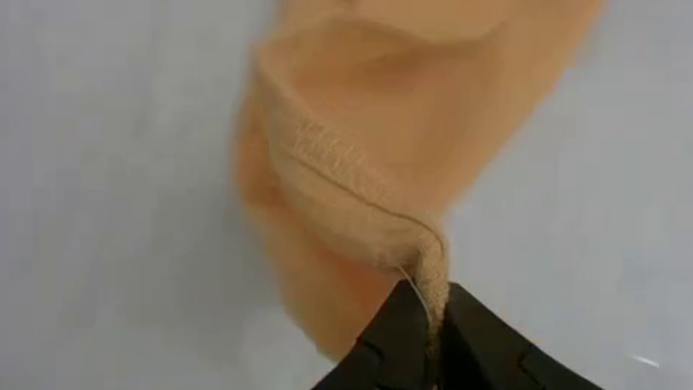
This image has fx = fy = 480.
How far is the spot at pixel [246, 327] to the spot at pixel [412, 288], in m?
~0.13 m
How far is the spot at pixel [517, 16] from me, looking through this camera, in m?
~0.25 m
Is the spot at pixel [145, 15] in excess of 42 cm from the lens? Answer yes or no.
no
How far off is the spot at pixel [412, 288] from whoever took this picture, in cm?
~10 cm
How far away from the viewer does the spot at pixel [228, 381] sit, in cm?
~21 cm
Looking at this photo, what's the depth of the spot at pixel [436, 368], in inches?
~3 in
